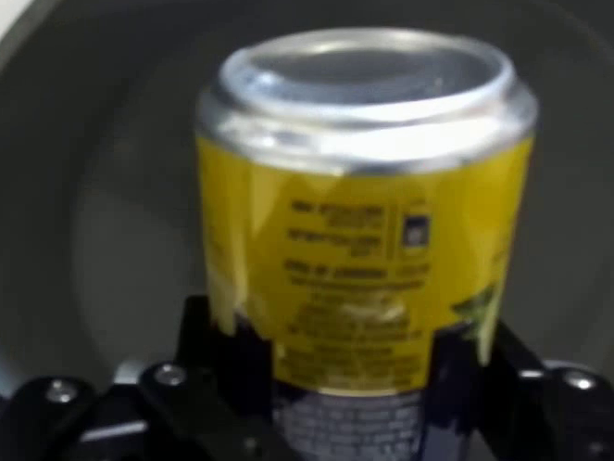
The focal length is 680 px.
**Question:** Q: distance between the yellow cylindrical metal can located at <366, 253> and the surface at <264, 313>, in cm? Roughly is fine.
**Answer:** 2

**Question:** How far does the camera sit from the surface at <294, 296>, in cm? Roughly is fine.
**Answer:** 12

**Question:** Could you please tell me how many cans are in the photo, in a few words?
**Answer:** One can.

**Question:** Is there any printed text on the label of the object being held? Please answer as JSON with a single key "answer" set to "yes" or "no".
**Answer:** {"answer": "yes"}

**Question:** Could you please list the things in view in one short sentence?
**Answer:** A yellow and silver can, black gripper fingers, and a round dark-grey surface behind them.

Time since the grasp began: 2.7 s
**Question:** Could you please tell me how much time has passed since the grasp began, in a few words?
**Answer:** 2.7 seconds

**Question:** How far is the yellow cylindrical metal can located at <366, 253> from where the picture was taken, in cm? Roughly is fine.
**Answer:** 12

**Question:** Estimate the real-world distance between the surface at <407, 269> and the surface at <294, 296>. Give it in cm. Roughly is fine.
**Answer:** 2

